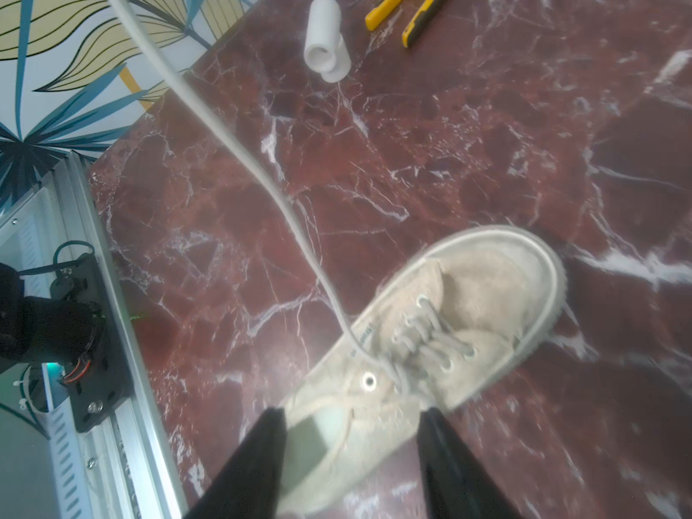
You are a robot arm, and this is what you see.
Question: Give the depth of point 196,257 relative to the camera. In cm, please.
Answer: 34.1 cm

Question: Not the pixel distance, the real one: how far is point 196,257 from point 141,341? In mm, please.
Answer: 106 mm

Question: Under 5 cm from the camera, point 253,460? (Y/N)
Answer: N

